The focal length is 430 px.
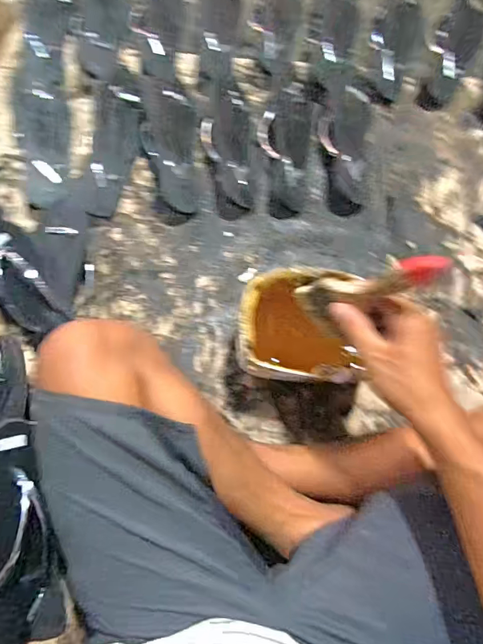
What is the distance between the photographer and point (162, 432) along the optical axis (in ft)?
1.416

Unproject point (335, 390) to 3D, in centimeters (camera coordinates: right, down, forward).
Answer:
(13.9, 10.1, 62.7)

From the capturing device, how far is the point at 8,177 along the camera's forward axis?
2.363 ft

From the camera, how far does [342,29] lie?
2.537ft

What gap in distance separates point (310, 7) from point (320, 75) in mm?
163

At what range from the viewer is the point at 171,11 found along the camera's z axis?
0.771m

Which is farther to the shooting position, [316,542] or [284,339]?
[284,339]

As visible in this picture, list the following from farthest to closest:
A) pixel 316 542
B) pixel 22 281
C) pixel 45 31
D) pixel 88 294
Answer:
pixel 45 31
pixel 88 294
pixel 22 281
pixel 316 542

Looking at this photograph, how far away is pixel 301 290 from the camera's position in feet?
1.479

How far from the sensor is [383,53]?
2.347ft

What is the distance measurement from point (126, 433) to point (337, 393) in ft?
1.077

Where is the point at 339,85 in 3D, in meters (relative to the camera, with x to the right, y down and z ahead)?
(0.162, -0.390, 0.703)

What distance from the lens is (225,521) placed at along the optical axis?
0.447 meters

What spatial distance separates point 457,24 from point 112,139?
64.0 centimetres

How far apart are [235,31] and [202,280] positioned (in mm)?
499

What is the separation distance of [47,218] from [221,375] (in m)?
0.354

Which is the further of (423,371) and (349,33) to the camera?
(349,33)

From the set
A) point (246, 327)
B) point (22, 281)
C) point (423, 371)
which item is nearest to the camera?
point (423, 371)

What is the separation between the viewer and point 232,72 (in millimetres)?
723

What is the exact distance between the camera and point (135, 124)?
69.0 centimetres

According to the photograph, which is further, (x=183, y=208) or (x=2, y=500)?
(x=183, y=208)

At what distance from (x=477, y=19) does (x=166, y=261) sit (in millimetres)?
693

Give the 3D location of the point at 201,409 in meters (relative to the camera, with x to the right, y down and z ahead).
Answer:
(-0.044, 0.097, 0.472)
